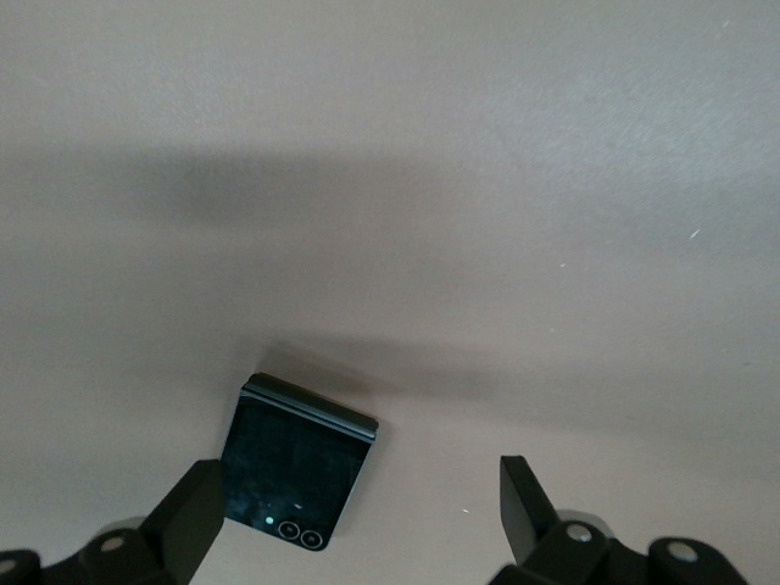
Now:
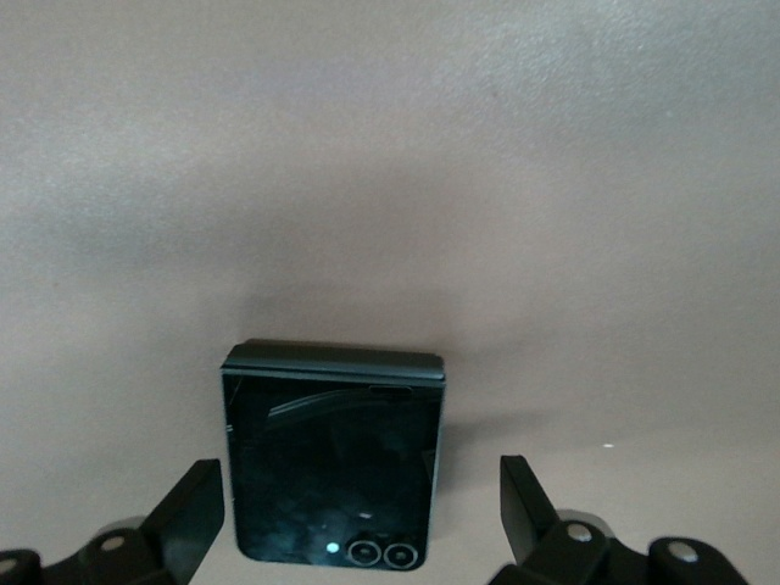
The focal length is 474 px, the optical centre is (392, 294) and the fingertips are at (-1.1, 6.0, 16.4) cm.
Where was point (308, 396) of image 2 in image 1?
[289, 422]
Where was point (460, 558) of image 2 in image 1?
[347, 554]
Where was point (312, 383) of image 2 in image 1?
[294, 415]
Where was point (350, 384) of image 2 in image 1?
[317, 423]
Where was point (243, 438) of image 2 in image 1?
[238, 434]
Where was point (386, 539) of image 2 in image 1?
[306, 525]
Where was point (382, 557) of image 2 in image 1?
[299, 536]
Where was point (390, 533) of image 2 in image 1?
[309, 522]
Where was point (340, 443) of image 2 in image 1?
[298, 457]
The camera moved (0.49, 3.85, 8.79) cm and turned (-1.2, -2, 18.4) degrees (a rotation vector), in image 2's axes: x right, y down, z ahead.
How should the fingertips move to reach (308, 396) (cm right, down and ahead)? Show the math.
Match in image 1: (289, 422)
Lens distortion: small
Corrected for the turn = (289, 422) rotated by (1.2, 2, -18.4) degrees = (350, 434)
Shift in x = 350 - 308 = 42 px
Pixels from centre = 350 - 392 = -42 px
Depth = (focal length × move right - pixels from centre × move ahead) / shift = (474 × 0.49 - (-42) × 8.79) / 42 = (232.26 - (-369.18)) / 42 = 601.44 / 42 = 14.3 cm
Right of the camera = (x - centre x) × depth / focal length = (308 - 392) × 14.3 / 474 = -2.5 cm
Down from the camera = (y - centre y) × depth / focal length = (396 - 294) × 14.3 / 474 = 3.1 cm
Offset = (right, down, depth) - fingertips = (-2.5, 3.1, 14.3) - (-1.1, 6.0, 16.4) = (-1.4, -2.9, -2.1) cm
If I closed now, would that point be between the fingertips? no
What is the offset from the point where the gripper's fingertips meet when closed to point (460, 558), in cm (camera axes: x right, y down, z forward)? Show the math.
Match in image 1: (347, 554)
Lens distortion: small, but the shift is too small to rely on once the turn is undone
Depth by eye ≈ 19.0 cm
Right of the camera = (x - centre x) × depth / focal length = (460 - 392) × 19.0 / 474 = 2.7 cm
Down from the camera = (y - centre y) × depth / focal length = (558 - 294) × 19.0 / 474 = 10.6 cm
Offset = (right, down, depth) - fingertips = (2.7, 10.6, 19.0) - (-1.1, 6.0, 16.4) = (3.8, 4.6, 2.6) cm
If I closed now, would that point be between the fingertips? no
